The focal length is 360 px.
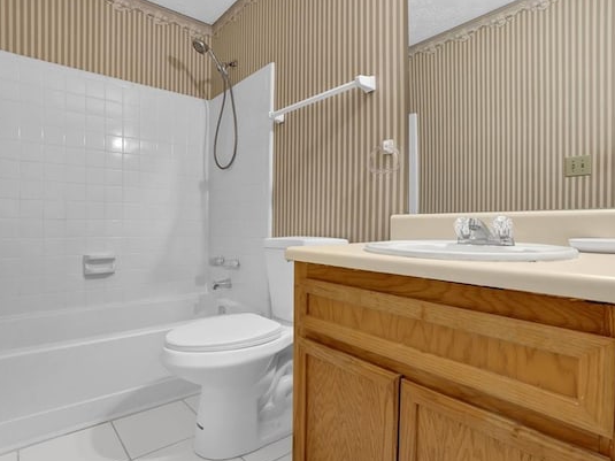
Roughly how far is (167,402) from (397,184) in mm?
1504

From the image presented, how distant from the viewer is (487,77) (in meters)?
1.18

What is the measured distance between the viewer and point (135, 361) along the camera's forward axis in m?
1.67

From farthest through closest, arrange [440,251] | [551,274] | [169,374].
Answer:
[169,374], [440,251], [551,274]

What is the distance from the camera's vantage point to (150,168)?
230 cm

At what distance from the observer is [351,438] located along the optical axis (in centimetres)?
85

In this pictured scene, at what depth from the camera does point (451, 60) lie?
1.29m

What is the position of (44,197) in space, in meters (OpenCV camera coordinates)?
(-1.47, -0.19, 1.92)

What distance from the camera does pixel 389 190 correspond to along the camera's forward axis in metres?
1.47

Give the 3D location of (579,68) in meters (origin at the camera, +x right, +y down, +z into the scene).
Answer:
(0.72, -0.43, 1.00)

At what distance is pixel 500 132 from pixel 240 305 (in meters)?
1.56

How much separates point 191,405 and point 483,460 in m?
1.49

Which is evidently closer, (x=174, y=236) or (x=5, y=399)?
(x=5, y=399)

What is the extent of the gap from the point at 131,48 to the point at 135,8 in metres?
0.25

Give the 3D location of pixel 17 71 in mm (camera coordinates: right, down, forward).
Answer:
(-1554, -851, 1847)

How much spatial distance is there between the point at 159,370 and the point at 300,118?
147 centimetres

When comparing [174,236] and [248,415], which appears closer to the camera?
[248,415]

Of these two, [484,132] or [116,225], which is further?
[116,225]

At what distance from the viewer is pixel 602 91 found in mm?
973

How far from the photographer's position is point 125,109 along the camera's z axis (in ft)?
7.21

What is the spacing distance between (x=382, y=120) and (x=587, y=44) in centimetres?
66

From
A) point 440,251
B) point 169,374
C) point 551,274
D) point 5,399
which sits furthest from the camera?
point 169,374

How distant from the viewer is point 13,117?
1.83 metres
